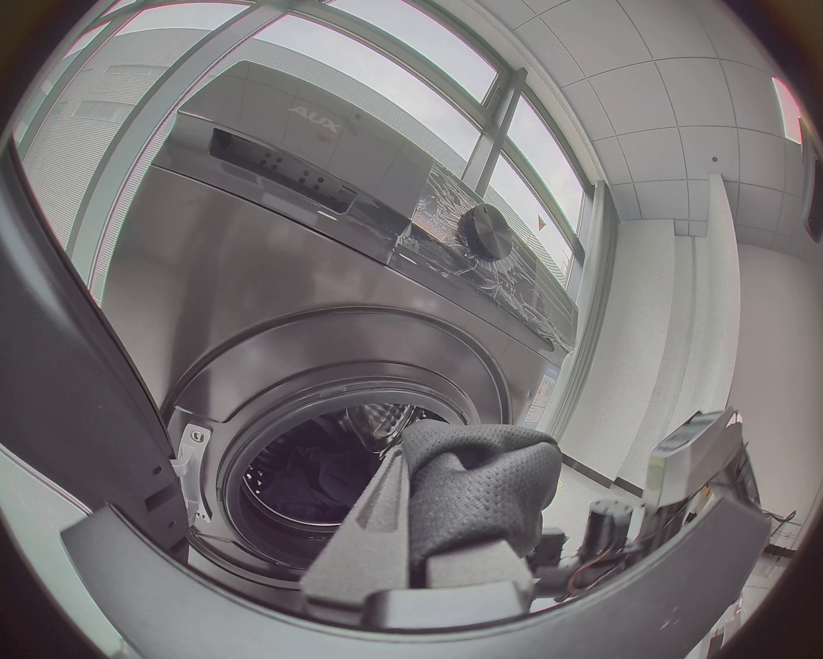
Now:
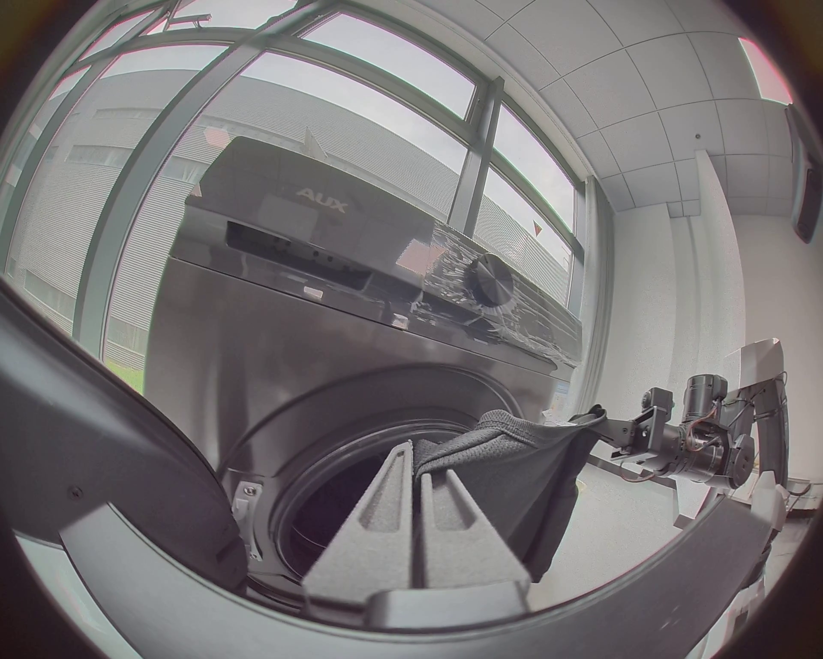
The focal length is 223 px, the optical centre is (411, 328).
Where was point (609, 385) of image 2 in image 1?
[594, 387]
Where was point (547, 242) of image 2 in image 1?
[549, 240]
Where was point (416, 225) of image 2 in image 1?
[413, 161]
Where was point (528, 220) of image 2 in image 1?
[533, 214]
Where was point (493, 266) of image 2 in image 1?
[491, 217]
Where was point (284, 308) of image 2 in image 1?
[260, 223]
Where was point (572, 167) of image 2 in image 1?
[585, 170]
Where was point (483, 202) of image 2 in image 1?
[489, 192]
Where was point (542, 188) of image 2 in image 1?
[551, 185]
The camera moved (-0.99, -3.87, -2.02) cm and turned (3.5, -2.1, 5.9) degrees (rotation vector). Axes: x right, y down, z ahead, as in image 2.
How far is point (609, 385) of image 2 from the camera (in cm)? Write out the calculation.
Same point in image 1: (594, 387)
Lens distortion: too large to triangulate
Depth by eye ~ 165.2 cm
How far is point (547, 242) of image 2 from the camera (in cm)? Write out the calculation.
Same point in image 1: (549, 240)
Lens distortion: too large to triangulate
Depth by eye ~ 158.4 cm
